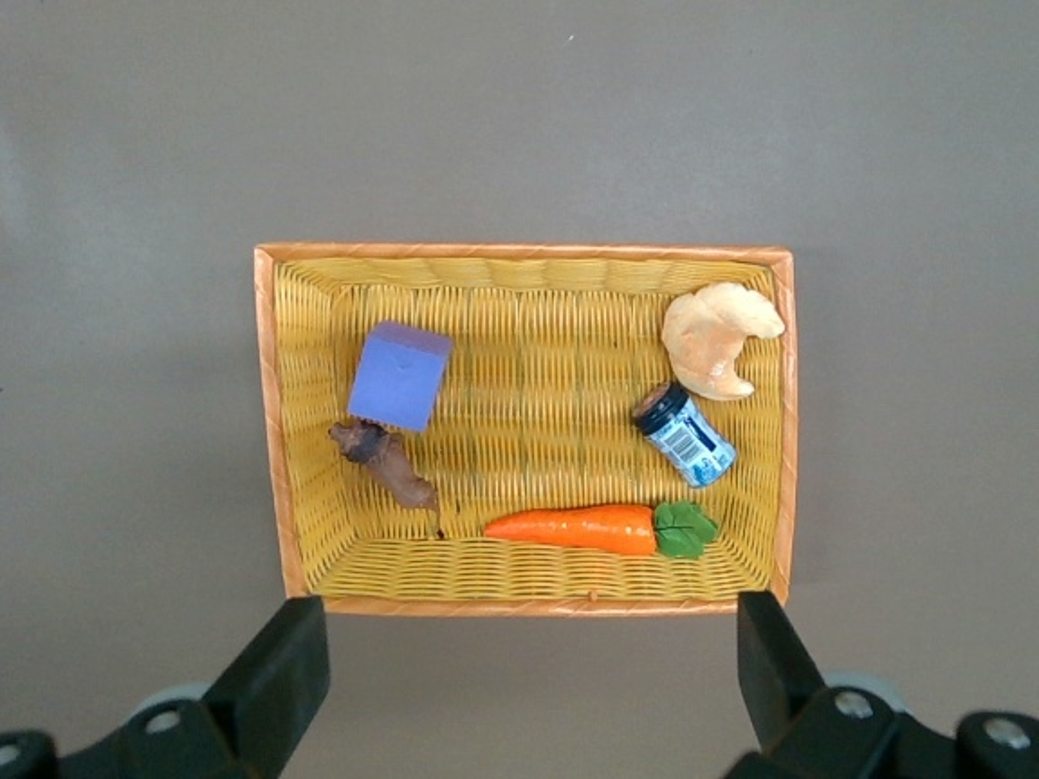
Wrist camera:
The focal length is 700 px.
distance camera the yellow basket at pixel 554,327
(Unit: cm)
About 57 cm
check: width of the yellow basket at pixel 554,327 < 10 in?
No
